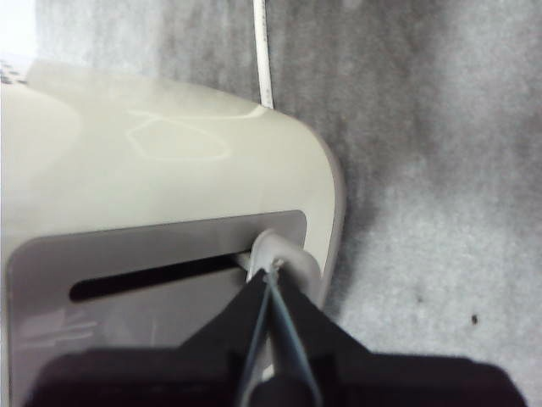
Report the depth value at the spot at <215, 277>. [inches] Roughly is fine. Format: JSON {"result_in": 5}
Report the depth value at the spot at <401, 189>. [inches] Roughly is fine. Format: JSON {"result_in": 7}
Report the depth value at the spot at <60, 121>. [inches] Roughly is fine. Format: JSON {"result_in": 4}
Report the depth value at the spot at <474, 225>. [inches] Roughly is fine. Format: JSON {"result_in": 6}
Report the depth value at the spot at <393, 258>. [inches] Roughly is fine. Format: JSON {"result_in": 7}
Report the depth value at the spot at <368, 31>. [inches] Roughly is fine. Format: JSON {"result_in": 7}
